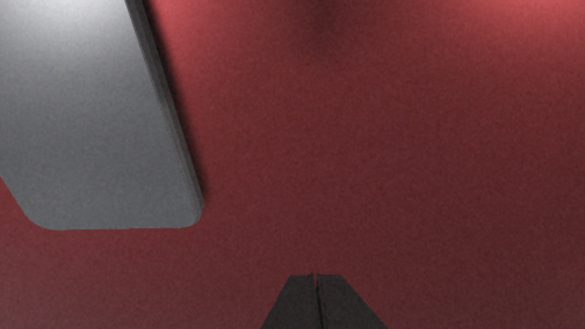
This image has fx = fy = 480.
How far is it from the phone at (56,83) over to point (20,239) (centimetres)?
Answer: 10.3 centimeters
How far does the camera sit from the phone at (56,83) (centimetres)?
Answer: 15.0 centimeters
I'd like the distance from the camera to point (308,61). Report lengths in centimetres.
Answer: 14.8 centimeters
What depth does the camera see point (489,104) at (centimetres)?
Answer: 15.4 centimeters
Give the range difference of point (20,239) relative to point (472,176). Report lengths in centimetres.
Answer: 4.2 centimeters
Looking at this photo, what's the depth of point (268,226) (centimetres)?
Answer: 19.8 centimeters
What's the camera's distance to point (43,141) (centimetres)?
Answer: 16.6 centimeters
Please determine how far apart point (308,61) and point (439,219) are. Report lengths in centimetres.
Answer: 8.4 centimeters
